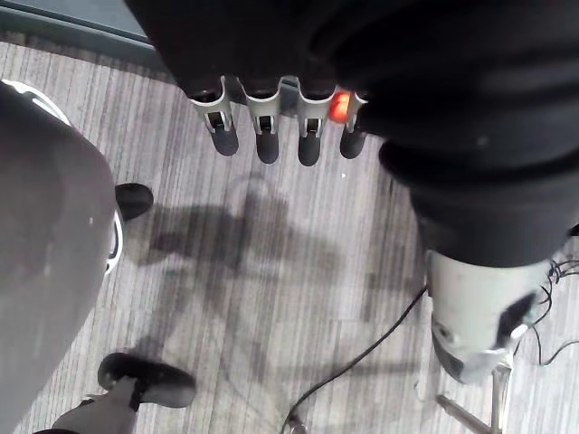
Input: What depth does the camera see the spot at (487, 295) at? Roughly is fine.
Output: approx. 8 centimetres
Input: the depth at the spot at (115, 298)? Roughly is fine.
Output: approx. 45 centimetres
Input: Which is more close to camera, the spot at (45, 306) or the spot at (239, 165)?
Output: the spot at (45, 306)
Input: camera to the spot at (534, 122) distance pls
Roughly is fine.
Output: approx. 6 centimetres
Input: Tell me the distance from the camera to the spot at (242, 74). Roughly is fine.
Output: approx. 9 centimetres
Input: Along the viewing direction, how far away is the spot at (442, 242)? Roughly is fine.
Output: approx. 8 centimetres
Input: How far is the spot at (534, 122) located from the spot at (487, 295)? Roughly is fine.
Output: approx. 5 centimetres
